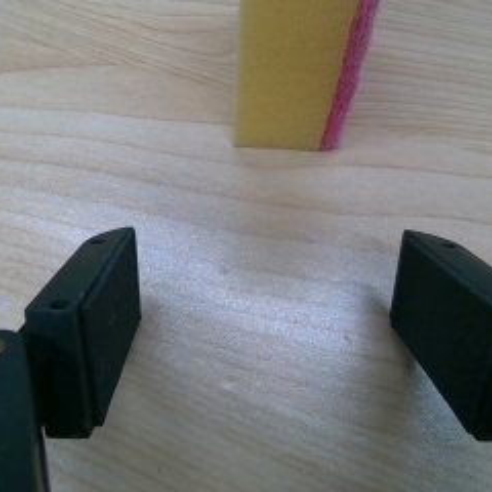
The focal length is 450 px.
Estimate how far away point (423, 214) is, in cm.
12.3
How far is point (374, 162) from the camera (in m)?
0.131
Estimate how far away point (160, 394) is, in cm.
10.0
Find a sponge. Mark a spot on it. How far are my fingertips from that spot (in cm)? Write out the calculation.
Where the fingertips would meet: pixel (266, 271), depth ≈ 11.2 cm
Sponge: pixel (306, 35), depth ≈ 9.9 cm
Forward = object depth - fingertip depth = 9.9 - 11.2 = -1.3 cm
Right of the fingertips ≈ 0.8 cm
Down from the fingertips ≈ -5.4 cm
Total distance = √(forward² + right² + down²) = √((-1.3)² + 0.8² + (-5.4)²) = 5.6 cm
